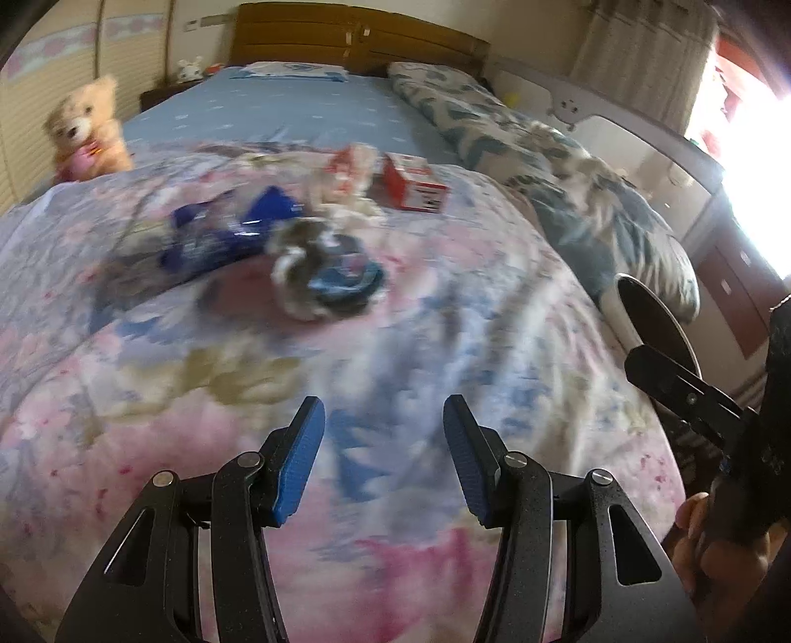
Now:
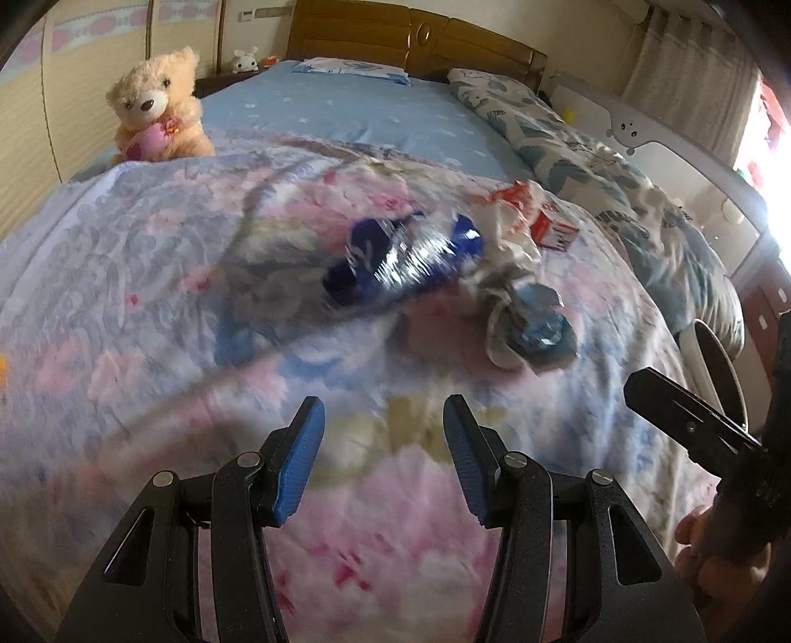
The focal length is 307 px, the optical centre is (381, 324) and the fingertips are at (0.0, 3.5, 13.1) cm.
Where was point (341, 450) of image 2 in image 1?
[148, 391]
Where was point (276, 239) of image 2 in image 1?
[147, 235]
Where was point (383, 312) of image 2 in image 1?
[198, 279]
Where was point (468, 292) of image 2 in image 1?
[271, 252]
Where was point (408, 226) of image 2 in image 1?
[213, 204]
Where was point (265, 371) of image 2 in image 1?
[108, 331]
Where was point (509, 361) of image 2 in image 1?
[307, 312]
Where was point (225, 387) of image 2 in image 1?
[81, 346]
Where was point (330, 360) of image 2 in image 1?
[151, 320]
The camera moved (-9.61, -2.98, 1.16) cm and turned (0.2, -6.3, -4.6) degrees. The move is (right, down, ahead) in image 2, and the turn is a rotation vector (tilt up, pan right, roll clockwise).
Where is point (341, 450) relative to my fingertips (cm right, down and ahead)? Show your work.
Same point in image 1: (148, 391)
Lens distortion: too large to triangulate
Estimated depth ~ 12.9 cm
Right of the camera ~ -1.8 cm
Down from the camera ~ 5.7 cm
Offset = (right, down, depth) - fingertips = (-1.8, 5.7, 12.9) - (0.0, 3.5, 13.1) = (-1.8, 2.2, -0.2) cm
Between the fingers? no
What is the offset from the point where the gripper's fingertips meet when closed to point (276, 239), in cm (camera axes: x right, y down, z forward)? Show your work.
Same point in image 1: (147, 235)
Lens distortion: too large to triangulate
Estimated depth ~ 20.9 cm
Right of the camera ~ -7.7 cm
Down from the camera ~ -6.3 cm
Offset = (right, down, depth) - fingertips = (-7.7, -6.3, 20.9) - (0.0, 3.5, 13.1) = (-7.7, -9.8, 7.8) cm
Between the fingers? no
